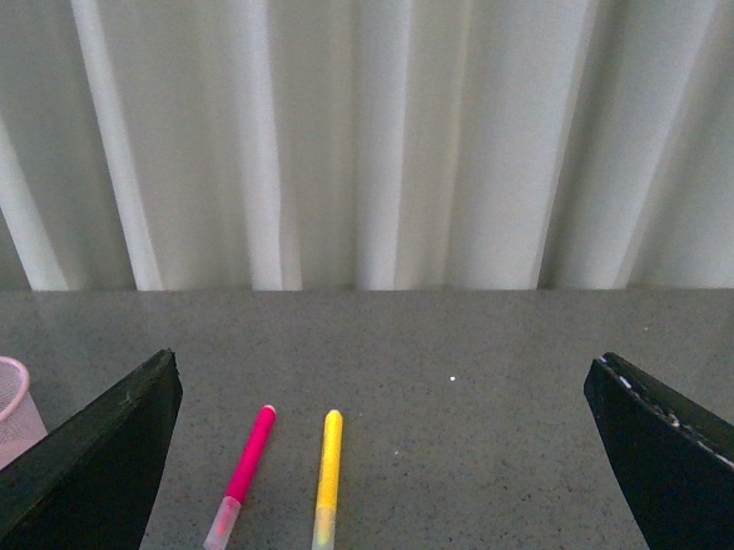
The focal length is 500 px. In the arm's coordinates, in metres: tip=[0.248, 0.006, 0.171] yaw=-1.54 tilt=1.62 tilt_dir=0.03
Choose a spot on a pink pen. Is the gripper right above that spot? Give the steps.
Pink pen: pixel (221, 531)
Spot straight below the gripper: below the image
Error right in the image: about -0.097 m
Error up in the image: about 0.147 m
Image right, in the arm's axes = (cos(yaw), sin(yaw)) = (cos(-1.54), sin(-1.54)) = (0.031, -1.000)
Image up, in the arm's axes = (-sin(yaw), cos(yaw)) = (1.000, 0.031)
Move = error right * image right + error up * image up = -0.097 * (0.031, -1.000) + 0.147 * (1.000, 0.031) = (0.144, 0.102) m
Target = tip + move = (0.248, 0.006) + (0.144, 0.102) = (0.392, 0.108) m
Length of the move = sqrt(0.144^2 + 0.102^2) = 0.176 m
Lined up (within 0.02 m)? 0.176 >= 0.02, so no
